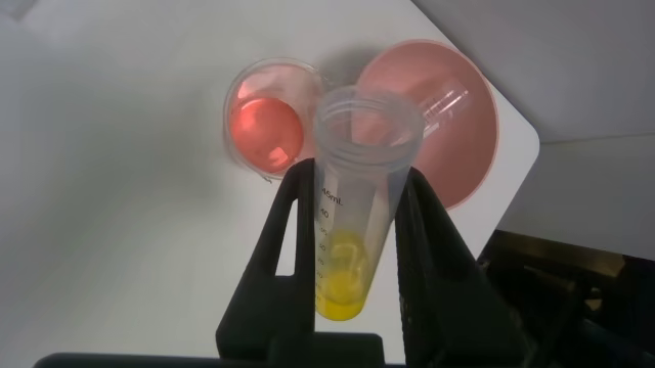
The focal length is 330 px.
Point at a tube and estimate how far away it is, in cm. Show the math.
Pixel: (448, 100)
Edges: (428, 82), (451, 122)
Apparent size = √((451 − 428)² + (122 − 82)²) = 46 px
Actual size ≈ 4.6 cm
Depth = focal length × actual size / apparent size = 330 × 4.6 / 46 = 33.0 cm
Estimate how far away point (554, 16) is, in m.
0.282
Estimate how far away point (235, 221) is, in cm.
31.2
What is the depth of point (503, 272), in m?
1.106
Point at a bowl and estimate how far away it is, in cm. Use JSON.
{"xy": [463, 153], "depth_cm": 32.8}
